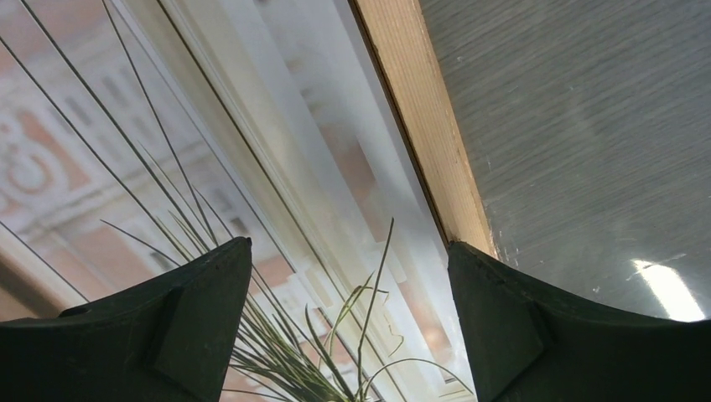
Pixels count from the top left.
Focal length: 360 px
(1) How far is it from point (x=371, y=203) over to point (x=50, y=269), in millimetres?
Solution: It comes to 154 millimetres.
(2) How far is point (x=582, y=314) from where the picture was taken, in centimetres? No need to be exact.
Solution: It's roughly 7 centimetres from the lens.
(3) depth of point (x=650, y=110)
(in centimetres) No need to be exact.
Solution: Its depth is about 15 centimetres.
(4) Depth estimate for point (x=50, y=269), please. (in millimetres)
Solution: Depth: 169 millimetres.
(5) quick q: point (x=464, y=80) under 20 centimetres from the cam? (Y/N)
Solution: Y
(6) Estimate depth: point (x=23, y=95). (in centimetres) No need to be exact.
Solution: Approximately 13 centimetres.
